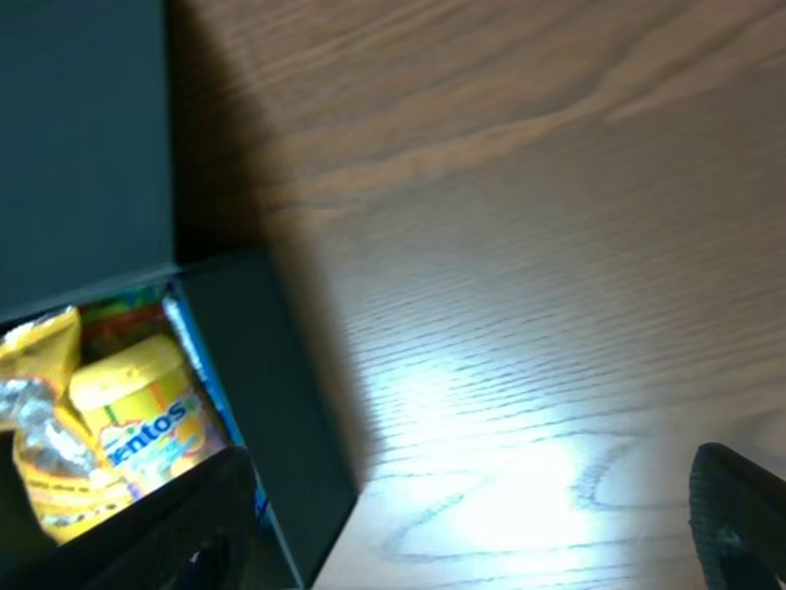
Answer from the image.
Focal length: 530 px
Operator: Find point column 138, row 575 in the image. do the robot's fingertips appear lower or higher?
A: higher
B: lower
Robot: A
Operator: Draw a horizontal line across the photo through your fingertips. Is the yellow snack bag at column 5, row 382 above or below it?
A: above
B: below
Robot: A
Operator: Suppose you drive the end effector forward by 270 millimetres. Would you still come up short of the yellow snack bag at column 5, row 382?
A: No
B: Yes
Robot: A
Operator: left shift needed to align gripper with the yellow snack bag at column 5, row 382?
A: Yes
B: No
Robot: A
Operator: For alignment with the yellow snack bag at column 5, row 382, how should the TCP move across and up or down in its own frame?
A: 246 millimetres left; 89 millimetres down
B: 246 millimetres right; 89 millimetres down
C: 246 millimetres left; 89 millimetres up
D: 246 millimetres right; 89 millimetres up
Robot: A
